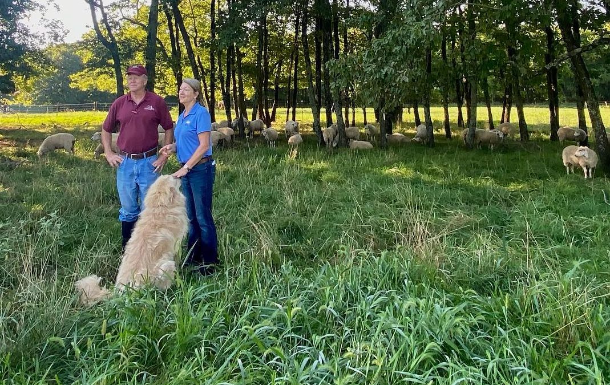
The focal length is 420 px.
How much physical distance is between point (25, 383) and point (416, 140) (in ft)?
53.7

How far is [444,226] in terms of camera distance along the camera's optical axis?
19.0ft

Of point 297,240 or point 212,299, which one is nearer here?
point 212,299

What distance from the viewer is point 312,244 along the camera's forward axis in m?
5.29

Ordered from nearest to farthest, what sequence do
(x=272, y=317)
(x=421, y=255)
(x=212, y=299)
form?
(x=272, y=317)
(x=212, y=299)
(x=421, y=255)

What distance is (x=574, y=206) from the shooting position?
6578 mm

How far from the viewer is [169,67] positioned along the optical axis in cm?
1633

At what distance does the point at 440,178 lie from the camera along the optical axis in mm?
9039

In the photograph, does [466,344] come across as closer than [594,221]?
Yes

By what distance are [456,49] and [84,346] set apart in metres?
14.6

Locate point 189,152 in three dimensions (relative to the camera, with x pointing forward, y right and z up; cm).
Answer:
(437, -121, 42)

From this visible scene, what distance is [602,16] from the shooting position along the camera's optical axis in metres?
10.2

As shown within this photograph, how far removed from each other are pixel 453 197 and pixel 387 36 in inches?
134

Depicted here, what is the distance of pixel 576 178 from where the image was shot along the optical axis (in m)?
8.98

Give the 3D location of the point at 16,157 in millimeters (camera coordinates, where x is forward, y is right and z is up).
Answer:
(12562, -8711, 1069)

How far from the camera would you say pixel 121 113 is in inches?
184

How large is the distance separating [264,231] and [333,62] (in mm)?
5542

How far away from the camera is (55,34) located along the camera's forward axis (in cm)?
2189

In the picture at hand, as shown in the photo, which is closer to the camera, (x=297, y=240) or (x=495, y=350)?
(x=495, y=350)

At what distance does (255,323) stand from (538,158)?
1155 centimetres

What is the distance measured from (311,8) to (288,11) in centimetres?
112

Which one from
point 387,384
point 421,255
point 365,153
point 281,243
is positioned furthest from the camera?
point 365,153

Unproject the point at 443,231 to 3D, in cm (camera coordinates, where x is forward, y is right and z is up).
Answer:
(537, 178, -50)
